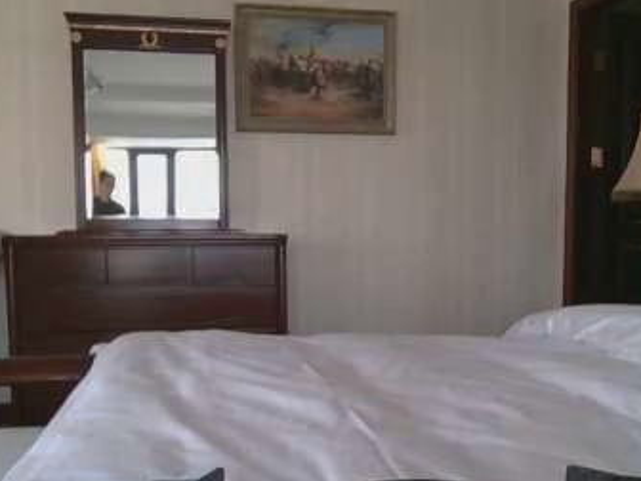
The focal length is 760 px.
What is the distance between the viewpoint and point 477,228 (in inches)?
157.34

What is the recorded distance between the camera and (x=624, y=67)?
391.7cm

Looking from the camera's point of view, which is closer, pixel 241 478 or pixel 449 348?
pixel 241 478

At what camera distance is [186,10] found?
3.76 metres

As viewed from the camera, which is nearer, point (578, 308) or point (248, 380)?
point (248, 380)

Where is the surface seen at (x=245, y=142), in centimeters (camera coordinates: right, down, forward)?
(-36.4, -47.7, 379.8)

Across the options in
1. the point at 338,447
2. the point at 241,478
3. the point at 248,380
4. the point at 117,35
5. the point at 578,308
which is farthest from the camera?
the point at 117,35

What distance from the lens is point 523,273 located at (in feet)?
13.25

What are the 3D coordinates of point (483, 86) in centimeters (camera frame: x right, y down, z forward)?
(86.5, -80.2, 400.5)

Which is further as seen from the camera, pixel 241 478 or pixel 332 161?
pixel 332 161

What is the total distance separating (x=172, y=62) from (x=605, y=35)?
2.20 m

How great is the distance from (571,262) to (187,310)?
202.6 centimetres

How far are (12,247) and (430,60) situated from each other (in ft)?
7.28

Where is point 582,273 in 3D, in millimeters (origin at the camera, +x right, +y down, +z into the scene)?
(1398, 179, 3931)

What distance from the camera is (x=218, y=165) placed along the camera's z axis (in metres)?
3.71

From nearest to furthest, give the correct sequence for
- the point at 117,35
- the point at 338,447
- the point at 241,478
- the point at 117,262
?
the point at 241,478 → the point at 338,447 → the point at 117,262 → the point at 117,35

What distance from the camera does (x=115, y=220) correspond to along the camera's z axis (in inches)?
143.59

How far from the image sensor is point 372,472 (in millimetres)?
714

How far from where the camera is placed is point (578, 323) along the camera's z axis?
5.752 feet

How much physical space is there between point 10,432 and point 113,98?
2.35 meters

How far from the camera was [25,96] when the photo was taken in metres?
3.63

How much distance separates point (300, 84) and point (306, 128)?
21.6 cm

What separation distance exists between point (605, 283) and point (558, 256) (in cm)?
29.8
